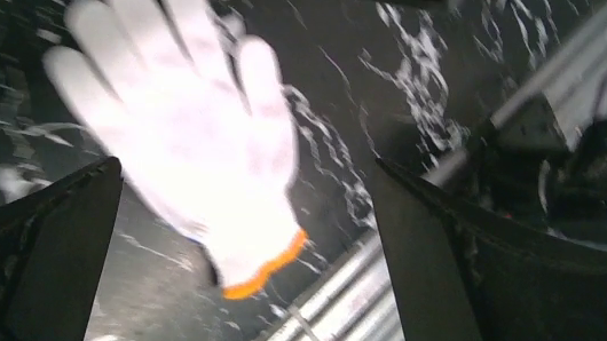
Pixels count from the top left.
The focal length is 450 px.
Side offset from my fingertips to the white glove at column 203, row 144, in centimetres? left by 2.9 centimetres
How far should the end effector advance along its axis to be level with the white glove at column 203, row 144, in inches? ~3.8 inches
